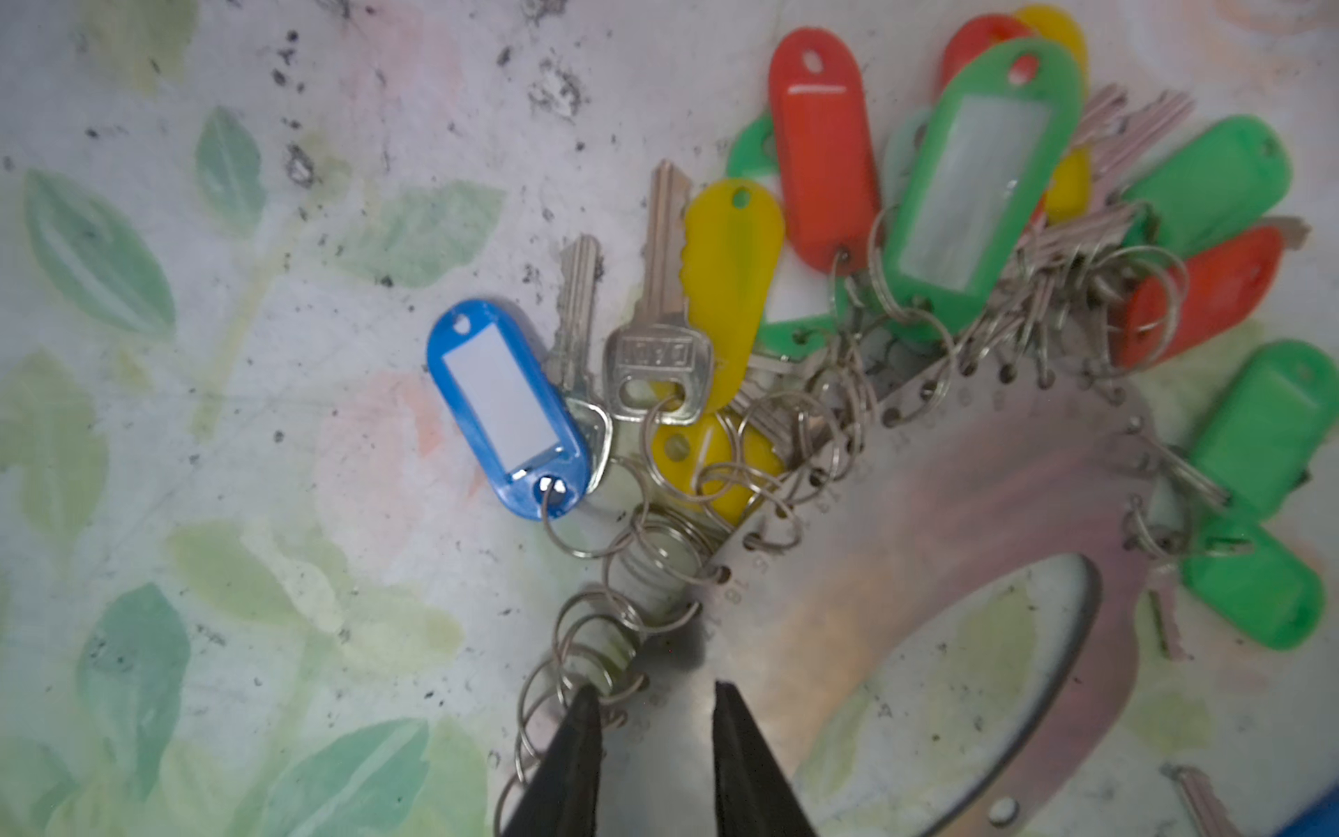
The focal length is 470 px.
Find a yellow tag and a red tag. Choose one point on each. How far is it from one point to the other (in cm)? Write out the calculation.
Yellow tag: at (732, 222), depth ≈ 10.3 cm
Red tag: at (816, 91), depth ≈ 10.0 cm
Difference in the image plane ≈ 3.0 cm
Depth difference = 10.3 - 10.0 = 0.3 cm
Distance = √(difference in the image plane² + depth difference²) = √(3.0² + 0.3²) = 3.0 cm
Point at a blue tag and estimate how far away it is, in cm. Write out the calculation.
Pixel: (504, 402)
Edge pixels: (464, 434), (552, 386)
Size in the image = √((552 - 464)² + (434 - 386)²) = 100 px
Real size ≈ 2.2 cm
Depth = focal length × real size / size in the image = 470 × 2.2 / 100 = 10.3 cm
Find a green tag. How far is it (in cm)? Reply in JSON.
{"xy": [1178, 224], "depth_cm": 10.9}
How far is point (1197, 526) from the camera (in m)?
0.120
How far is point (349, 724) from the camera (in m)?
0.112
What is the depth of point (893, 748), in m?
0.123
